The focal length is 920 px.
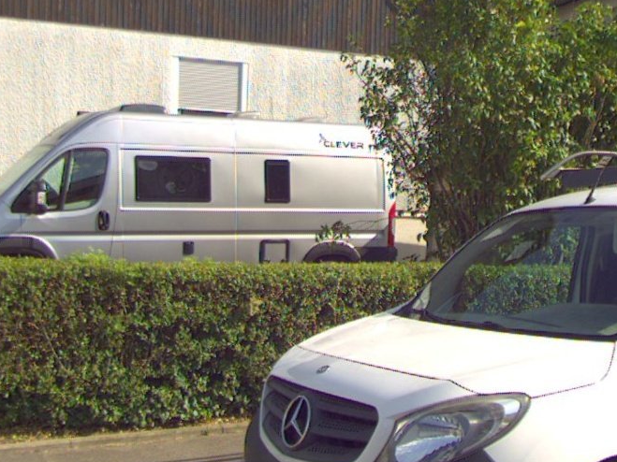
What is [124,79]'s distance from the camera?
1401 centimetres

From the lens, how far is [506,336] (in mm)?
3621

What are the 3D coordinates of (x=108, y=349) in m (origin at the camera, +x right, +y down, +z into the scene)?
(-1.26, 0.72, 5.85)

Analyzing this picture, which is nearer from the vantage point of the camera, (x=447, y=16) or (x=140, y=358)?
(x=140, y=358)

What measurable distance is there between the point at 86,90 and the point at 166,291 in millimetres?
8565

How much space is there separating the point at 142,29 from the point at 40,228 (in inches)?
182

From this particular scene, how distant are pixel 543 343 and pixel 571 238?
187 centimetres

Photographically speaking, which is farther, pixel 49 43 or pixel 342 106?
pixel 342 106

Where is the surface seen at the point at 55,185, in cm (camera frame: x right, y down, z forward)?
(-287, -50, 1053)

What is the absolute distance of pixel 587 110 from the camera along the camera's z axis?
8626mm

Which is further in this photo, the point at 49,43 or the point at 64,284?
the point at 49,43

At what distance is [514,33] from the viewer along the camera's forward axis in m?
8.33

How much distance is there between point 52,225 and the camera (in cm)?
1059

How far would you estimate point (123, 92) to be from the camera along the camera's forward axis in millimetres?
14027

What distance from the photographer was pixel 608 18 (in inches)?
342

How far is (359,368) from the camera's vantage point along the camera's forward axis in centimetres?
357

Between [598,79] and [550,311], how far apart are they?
5861mm

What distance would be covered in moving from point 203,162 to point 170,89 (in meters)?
3.28

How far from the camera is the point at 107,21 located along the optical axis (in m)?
13.9

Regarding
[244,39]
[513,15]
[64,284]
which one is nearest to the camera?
[64,284]

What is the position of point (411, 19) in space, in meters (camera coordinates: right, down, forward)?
(0.98, -1.92, 8.67)

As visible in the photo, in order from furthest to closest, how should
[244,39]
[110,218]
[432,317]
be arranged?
[244,39], [110,218], [432,317]

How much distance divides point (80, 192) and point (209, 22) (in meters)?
3.66
